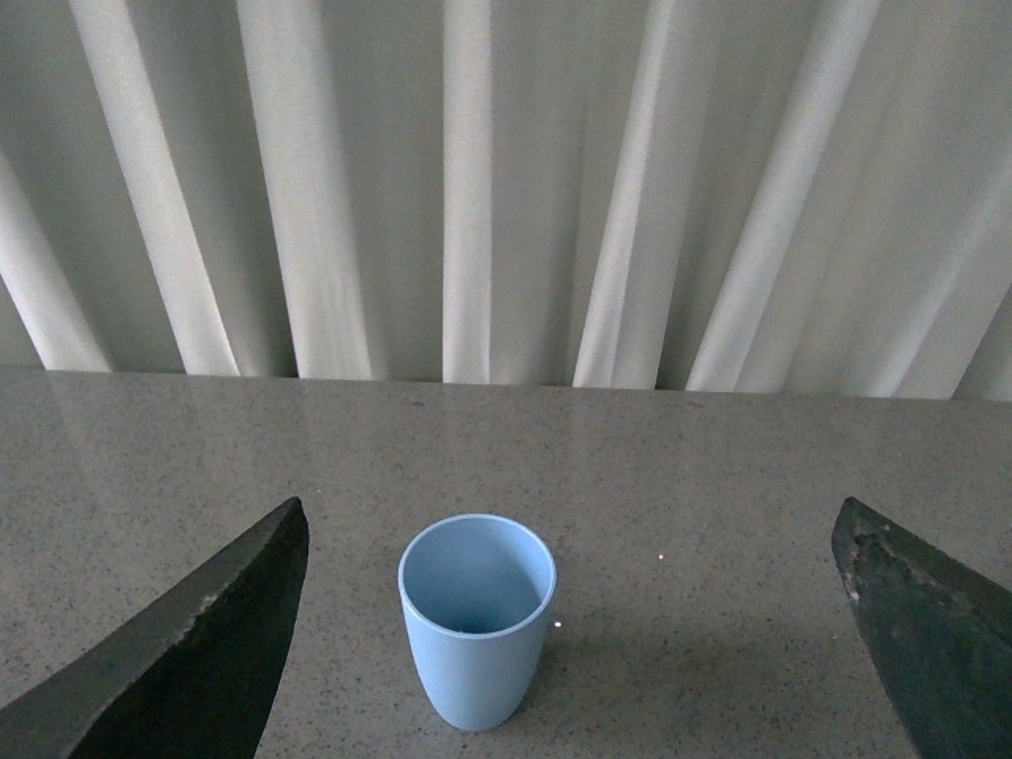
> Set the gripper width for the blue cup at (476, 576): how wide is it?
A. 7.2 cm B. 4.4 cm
A
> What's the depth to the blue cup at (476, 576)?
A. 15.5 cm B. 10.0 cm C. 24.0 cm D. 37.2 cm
D
